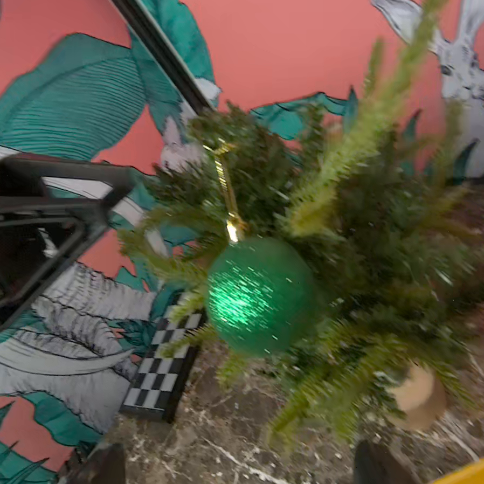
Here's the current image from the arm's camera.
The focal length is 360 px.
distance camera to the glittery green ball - 17 cm
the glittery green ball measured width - 5 cm
